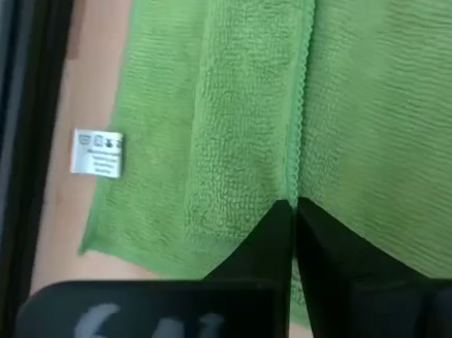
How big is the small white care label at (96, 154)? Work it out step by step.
Physical span: about 2.1 cm
Edges: (94, 175), (99, 131)
Apparent span = sqrt((99 - 94)^2 + (175 - 131)^2) = 44 px
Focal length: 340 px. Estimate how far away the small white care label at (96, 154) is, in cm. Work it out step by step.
Distance = focal length * physical span / apparent span = 340 * 2.1 / 44 = 16.2 cm
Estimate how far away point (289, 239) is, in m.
0.077
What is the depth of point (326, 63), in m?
0.116
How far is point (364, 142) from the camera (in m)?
0.112
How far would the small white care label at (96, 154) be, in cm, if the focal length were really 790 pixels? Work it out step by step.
Distance = focal length * physical span / apparent span = 790 * 2.1 / 44 = 37.7 cm
